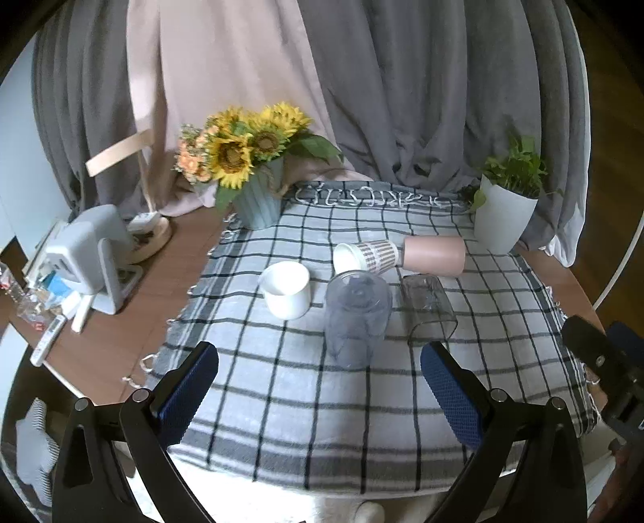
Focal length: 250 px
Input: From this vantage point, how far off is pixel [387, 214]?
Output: 571 mm
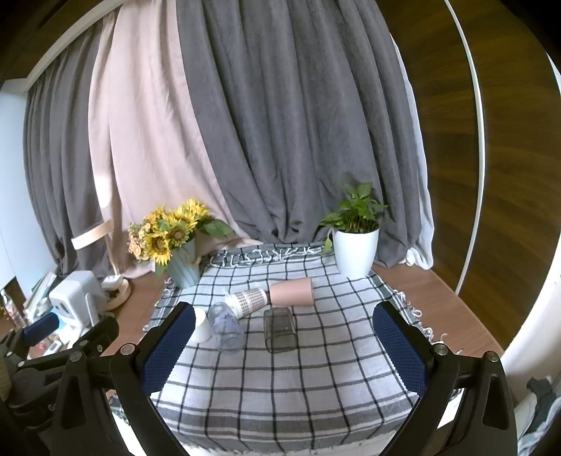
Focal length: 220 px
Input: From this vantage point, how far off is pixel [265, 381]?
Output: 349 mm
